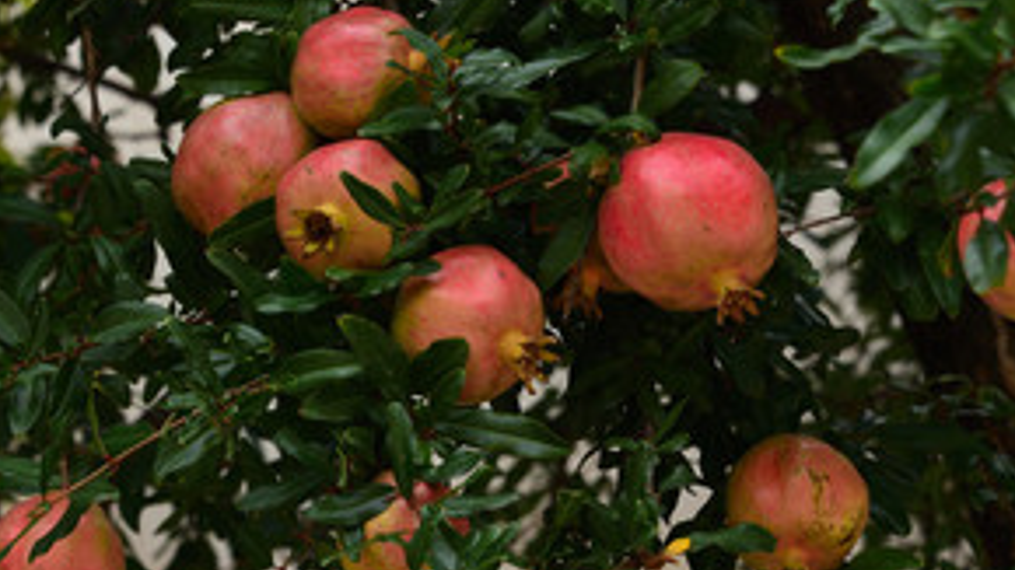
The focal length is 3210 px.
### For the log: distance between the spot at pixel 733,278 and the green leaf at 505,435?
0.1 metres

### Estimate depth: the pomegranate at 691,225.
[A] 0.7 metres
[B] 2.4 metres
[C] 1.3 metres
C

### Range to the spot at pixel 372,410?
[A] 0.7 metres
[B] 1.3 metres
[C] 5.6 metres
[D] 2.7 metres
B

### Please determine how far apart the pomegranate at 691,225 and the spot at pixel 271,291 are.
[A] 0.2 metres
[B] 0.1 metres
A

### Estimate how far from the lens the green leaf at 505,435 is.
[A] 1.4 metres
[B] 2.9 metres
[C] 6.2 metres
A

### Work out how far the spot at pixel 691,225 is from the camera's viewpoint.
[A] 1.3 metres
[B] 2.3 metres
A

